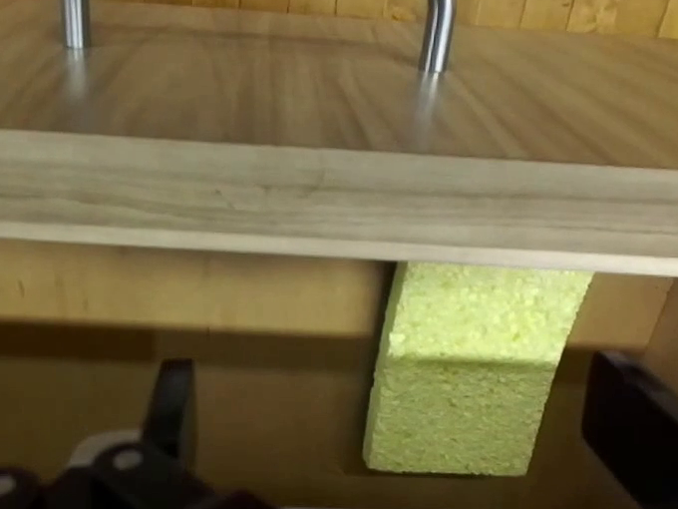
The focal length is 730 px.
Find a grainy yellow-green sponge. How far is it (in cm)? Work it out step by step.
Location: (480, 321)
Edges: (379, 354), (551, 382)
Apparent size = √((551 - 379)² + (382 - 354)²) = 174 px
Real size ≈ 6.9 cm
Depth = focal length × real size / apparent size = 730 × 6.9 / 174 = 28.9 cm
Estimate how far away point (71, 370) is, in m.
0.301
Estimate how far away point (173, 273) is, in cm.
28.0
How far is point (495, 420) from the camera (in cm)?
29.4
